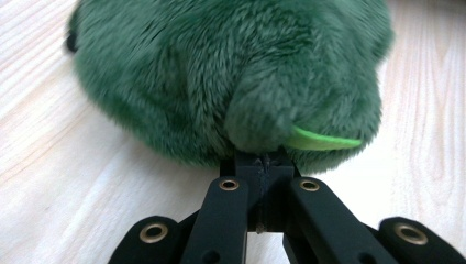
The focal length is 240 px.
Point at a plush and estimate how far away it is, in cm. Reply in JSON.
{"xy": [219, 75], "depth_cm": 7.5}
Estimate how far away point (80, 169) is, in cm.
11.1
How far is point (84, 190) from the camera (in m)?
0.11
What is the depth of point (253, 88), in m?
0.07
